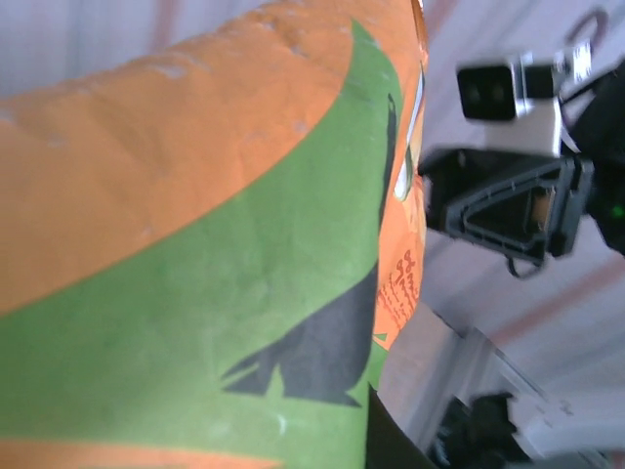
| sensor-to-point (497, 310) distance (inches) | 32 |
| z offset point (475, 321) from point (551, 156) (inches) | 24 |
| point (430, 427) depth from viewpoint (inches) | 24 |
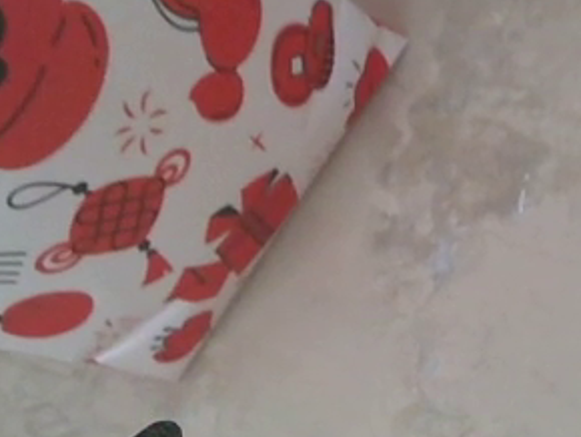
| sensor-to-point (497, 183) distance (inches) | 13 |
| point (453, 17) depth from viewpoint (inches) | 15 |
